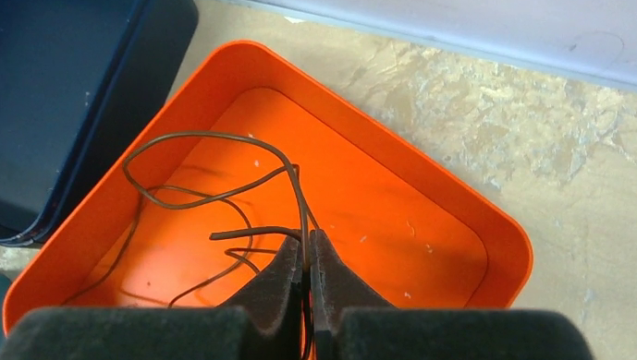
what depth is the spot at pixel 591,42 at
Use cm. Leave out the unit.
23.7
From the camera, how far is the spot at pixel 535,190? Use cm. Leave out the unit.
24.0
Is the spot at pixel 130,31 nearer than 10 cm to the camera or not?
no
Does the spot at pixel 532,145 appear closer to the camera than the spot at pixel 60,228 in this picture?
no
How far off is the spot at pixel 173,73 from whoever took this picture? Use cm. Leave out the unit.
25.9
